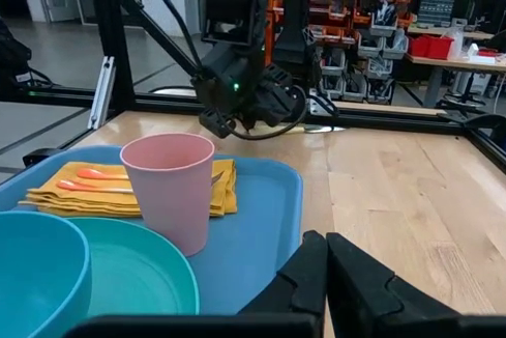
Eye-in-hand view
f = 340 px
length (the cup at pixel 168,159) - 10.2 centimetres
